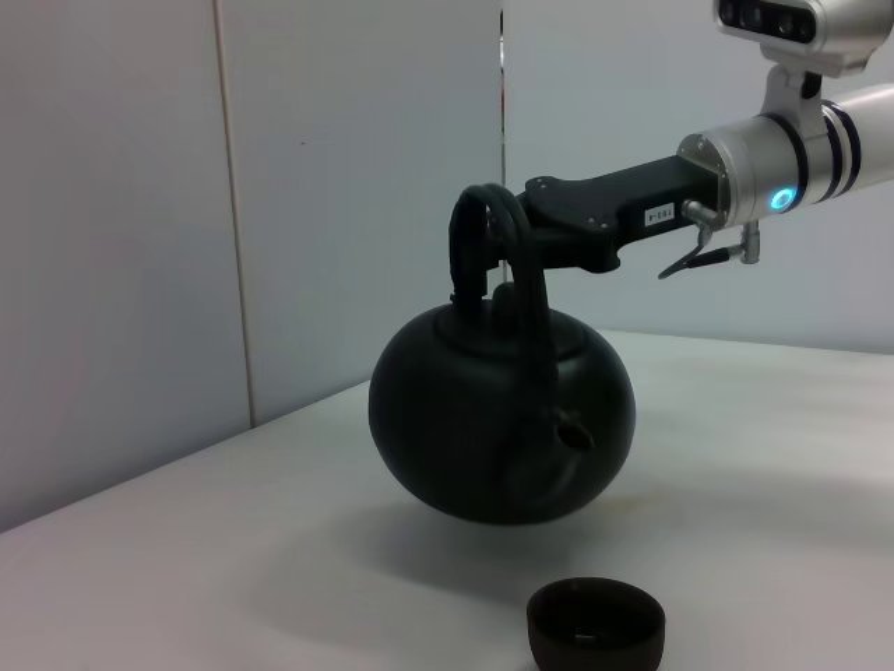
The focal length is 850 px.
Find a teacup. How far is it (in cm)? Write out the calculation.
Pixel: (595, 628)
Edge pixels: (527, 624), (664, 624)
Size in the image = 664 - 527 = 137 px
Actual size ≈ 5.0 cm
Depth = focal length · actual size / size in the image = 850 · 5.0 / 137 = 31.0 cm
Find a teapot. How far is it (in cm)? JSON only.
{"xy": [500, 414], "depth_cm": 35.1}
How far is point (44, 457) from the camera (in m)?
0.50
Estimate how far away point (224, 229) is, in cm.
59.6
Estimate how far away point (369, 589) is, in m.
0.40
